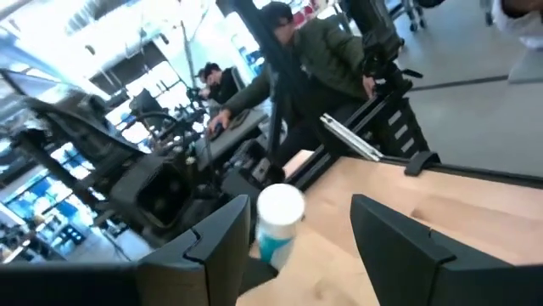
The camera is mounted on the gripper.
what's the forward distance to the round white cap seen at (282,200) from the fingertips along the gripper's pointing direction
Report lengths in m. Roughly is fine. 0.02 meters forward.
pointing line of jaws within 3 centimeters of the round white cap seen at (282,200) yes
